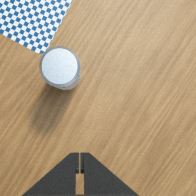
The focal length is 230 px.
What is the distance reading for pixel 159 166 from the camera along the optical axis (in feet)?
1.429

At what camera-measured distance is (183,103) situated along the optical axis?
0.438 metres

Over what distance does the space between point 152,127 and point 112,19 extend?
0.701 ft

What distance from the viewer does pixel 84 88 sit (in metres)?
0.423

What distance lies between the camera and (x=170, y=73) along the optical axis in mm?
436

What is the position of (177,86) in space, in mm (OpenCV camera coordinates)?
(147, -21, 437)

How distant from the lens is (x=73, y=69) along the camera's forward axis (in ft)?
0.946

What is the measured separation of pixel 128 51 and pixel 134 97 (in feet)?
0.279

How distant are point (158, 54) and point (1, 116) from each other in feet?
1.024

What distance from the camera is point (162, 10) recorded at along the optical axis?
433 millimetres

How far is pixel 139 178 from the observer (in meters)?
0.433

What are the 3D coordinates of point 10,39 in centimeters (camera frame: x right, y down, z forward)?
(-16.0, -10.7, 41.2)

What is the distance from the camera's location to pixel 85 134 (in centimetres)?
42.4

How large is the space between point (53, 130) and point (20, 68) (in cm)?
12.9
